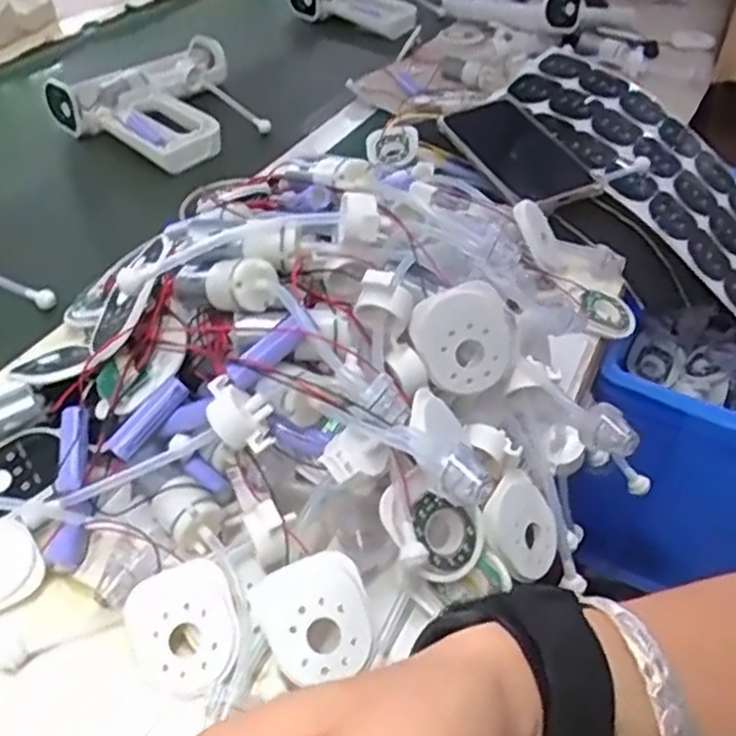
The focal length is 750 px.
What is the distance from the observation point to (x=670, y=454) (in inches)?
23.08

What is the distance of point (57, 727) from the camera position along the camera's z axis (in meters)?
0.32

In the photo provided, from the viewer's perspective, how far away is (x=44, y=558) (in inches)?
14.75

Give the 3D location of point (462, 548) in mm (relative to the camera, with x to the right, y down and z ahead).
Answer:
(47, 90, 371)

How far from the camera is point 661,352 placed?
2.305ft

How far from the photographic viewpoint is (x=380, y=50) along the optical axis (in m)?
1.07

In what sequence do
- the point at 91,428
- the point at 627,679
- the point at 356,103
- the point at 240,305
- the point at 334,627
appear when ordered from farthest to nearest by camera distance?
the point at 356,103
the point at 91,428
the point at 240,305
the point at 334,627
the point at 627,679

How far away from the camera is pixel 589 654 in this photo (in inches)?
7.69

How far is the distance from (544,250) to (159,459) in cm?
32.1

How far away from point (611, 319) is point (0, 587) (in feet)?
1.44

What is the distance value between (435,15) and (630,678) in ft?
3.59

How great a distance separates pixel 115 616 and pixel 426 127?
0.53 meters

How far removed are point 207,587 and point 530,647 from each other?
200mm

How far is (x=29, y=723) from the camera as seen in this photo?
320mm

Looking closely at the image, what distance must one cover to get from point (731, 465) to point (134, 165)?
614 mm

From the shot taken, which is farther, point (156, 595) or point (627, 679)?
point (156, 595)

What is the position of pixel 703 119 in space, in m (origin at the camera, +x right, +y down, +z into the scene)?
(0.503, -0.372, 1.117)

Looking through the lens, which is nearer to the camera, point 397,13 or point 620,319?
point 620,319

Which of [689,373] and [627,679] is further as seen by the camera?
[689,373]

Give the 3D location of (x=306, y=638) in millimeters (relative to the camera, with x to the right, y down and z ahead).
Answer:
(-28, 121, 335)

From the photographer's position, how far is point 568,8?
0.92m

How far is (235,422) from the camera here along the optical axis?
0.35 metres

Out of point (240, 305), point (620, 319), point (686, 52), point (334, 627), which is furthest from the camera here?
point (686, 52)
